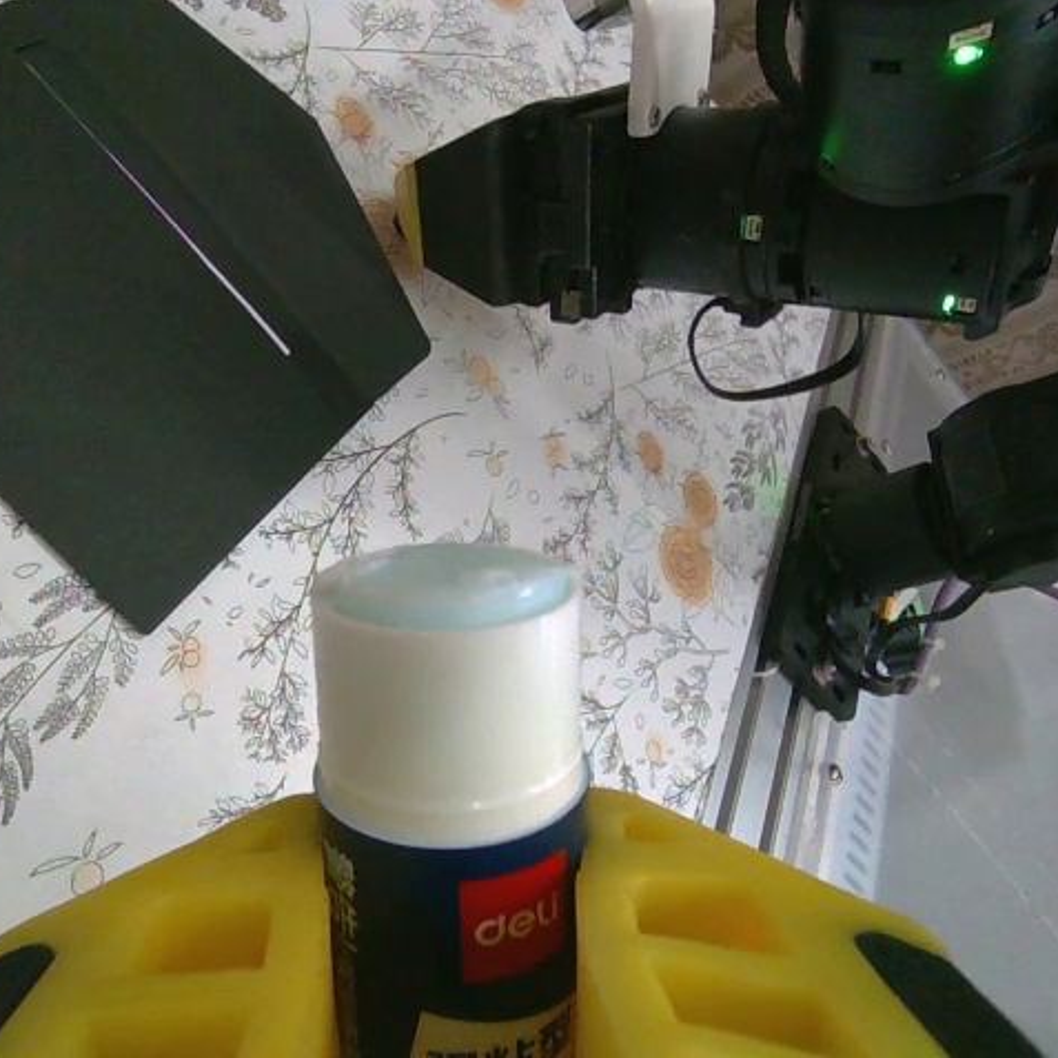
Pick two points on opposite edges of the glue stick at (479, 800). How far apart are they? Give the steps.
True size ≈ 2.4 cm
Edges: (320, 803), (584, 799)
Size in the image = sqrt((584 - 320)^2 + (803 - 799)^2) = 264 px
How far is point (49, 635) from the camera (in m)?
0.230
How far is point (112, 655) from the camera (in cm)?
23.8
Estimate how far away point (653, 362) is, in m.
0.445
